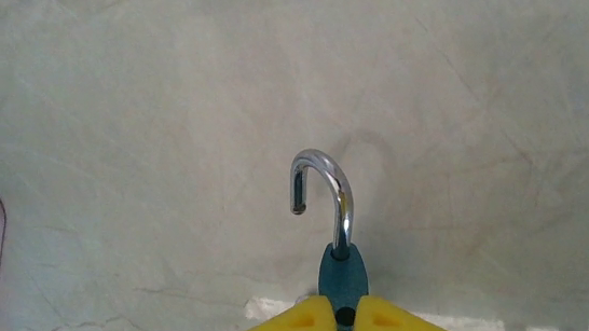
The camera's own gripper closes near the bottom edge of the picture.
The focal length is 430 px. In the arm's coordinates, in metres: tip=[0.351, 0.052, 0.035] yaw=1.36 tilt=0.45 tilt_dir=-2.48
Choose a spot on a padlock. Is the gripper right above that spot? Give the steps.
Padlock: at (344, 271)
Where the gripper would land: (369, 286)
Error right in the picture ≈ -0.005 m
Error up in the picture ≈ 0.005 m
Picture right, in the arm's axes = (cos(yaw), sin(yaw)) = (cos(1.36), sin(1.36)) = (0.209, 0.978)
Picture up, in the arm's axes = (-sin(yaw), cos(yaw)) = (-0.978, 0.209)
Move = error right × picture right + error up × picture up = -0.005 × (0.209, 0.978) + 0.005 × (-0.978, 0.209) = (-0.006, -0.004) m
Goal = tip + move = (0.351, 0.052) + (-0.006, -0.004) = (0.345, 0.048) m
Distance to move = √((-0.006)² + (-0.004)²) = 0.007 m
Lined up (within 0.02 m)? 0.007 < 0.02, so yes
